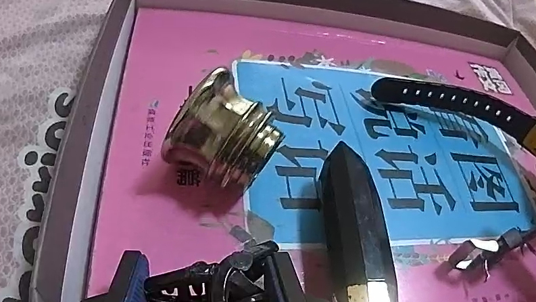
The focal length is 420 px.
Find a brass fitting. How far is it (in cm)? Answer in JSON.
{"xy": [224, 132], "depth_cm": 14.5}
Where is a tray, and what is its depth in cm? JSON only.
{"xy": [109, 44], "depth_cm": 19.2}
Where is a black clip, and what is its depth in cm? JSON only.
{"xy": [224, 294], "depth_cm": 11.3}
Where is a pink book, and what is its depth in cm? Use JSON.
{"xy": [163, 71], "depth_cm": 21.2}
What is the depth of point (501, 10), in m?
0.379
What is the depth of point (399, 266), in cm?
15.1
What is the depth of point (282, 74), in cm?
22.3
